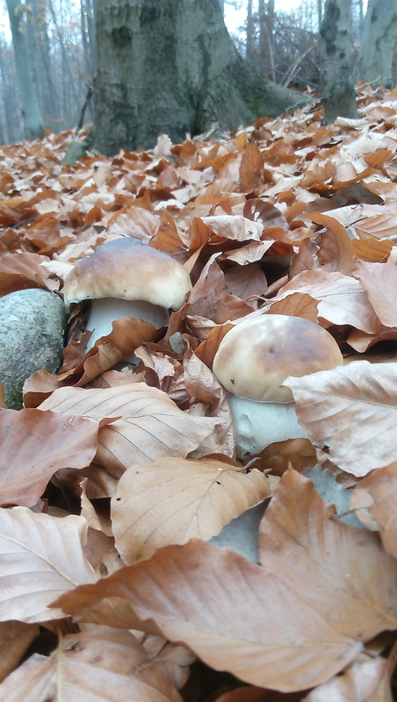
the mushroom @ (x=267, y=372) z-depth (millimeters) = 275
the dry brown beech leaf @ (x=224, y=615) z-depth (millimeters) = 194
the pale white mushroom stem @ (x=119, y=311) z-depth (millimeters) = 393
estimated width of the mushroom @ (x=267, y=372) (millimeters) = 62
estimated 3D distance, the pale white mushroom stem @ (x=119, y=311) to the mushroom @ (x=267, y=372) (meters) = 0.14
